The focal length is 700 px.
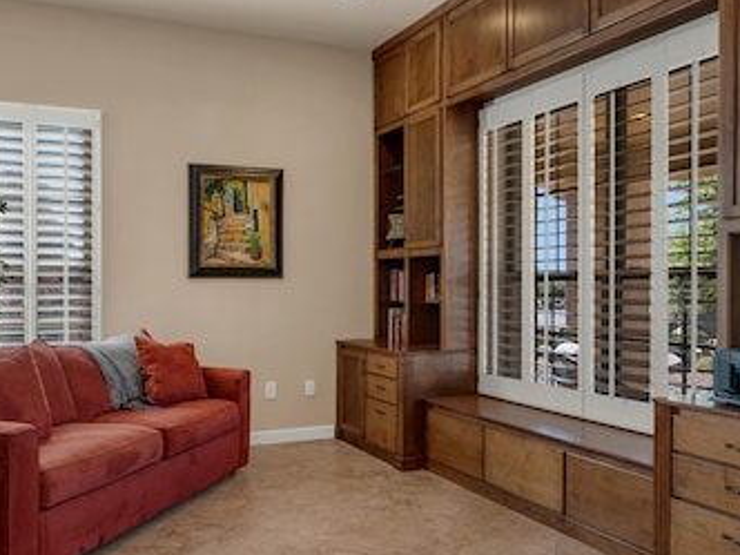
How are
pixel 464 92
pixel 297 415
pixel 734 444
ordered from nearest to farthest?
pixel 734 444 → pixel 464 92 → pixel 297 415

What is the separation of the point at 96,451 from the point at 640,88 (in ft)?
10.4

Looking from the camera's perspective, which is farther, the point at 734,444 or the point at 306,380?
the point at 306,380

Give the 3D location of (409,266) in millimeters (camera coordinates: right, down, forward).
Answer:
(267, -78, 5099)

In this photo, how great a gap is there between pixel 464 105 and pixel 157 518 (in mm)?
3198

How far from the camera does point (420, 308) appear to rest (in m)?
5.20

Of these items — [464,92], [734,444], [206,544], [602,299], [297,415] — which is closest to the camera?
[734,444]

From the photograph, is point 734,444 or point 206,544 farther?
point 206,544

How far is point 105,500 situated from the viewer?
10.1 feet

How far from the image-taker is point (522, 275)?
4471 mm

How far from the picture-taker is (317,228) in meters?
5.52

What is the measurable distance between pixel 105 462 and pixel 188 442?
0.72m

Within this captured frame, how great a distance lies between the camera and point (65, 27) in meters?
4.65

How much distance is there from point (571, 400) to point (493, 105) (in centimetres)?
198

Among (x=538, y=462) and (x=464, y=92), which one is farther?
(x=464, y=92)

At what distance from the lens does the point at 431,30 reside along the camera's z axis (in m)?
4.93

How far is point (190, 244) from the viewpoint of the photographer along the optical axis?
5.01m

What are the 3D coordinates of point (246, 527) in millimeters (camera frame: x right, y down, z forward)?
(-634, 1268, 3514)

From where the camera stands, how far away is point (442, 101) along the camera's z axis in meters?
4.82

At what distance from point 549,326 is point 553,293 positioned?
8.0 inches

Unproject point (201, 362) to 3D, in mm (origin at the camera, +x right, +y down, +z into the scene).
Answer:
(-1242, 622, 5063)

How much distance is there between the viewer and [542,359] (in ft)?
14.1

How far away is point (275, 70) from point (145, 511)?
11.1 feet
